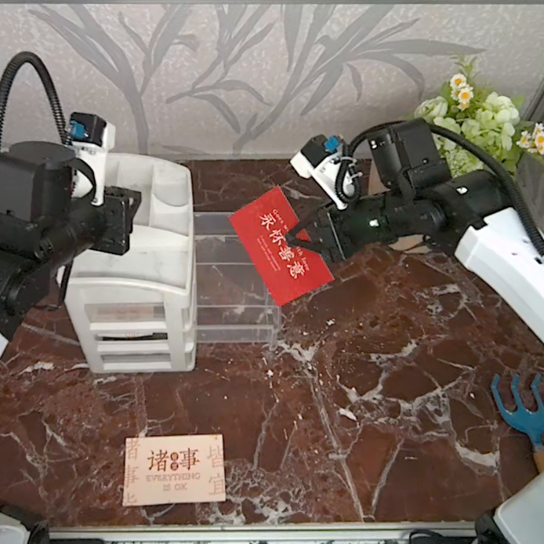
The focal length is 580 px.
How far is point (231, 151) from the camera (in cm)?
127.2
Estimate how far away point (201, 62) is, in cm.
109.2
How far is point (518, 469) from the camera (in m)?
0.84
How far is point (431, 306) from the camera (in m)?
1.01
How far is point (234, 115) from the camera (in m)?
1.20
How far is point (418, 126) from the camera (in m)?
0.62
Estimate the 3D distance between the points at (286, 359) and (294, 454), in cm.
15.1
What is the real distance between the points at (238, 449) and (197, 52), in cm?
69.1
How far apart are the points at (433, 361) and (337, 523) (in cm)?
30.0
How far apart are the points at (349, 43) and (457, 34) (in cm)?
19.6
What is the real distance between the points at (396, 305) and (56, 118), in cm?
69.4
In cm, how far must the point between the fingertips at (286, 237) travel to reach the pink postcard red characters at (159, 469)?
38.8
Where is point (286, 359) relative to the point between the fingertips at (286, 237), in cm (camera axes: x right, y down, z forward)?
2.2, 20.9, 17.7
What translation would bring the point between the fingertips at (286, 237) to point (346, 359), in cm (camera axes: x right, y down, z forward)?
12.0, 20.7, 17.1
